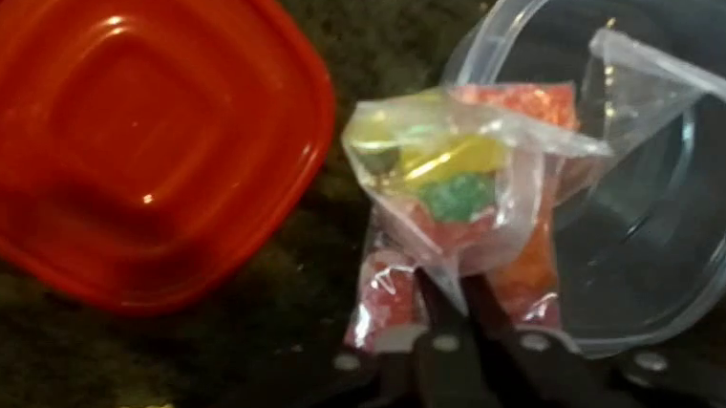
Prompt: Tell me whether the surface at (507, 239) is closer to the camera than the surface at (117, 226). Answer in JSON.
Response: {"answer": true}

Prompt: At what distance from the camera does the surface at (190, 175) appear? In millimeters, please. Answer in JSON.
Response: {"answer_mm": 312}

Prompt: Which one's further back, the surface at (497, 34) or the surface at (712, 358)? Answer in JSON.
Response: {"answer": "surface at (712, 358)"}

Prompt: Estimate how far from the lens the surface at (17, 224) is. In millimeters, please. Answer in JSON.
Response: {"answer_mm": 292}

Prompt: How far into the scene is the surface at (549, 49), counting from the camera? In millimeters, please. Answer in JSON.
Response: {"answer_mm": 269}

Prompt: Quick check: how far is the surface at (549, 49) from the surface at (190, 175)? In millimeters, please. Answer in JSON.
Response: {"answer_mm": 159}

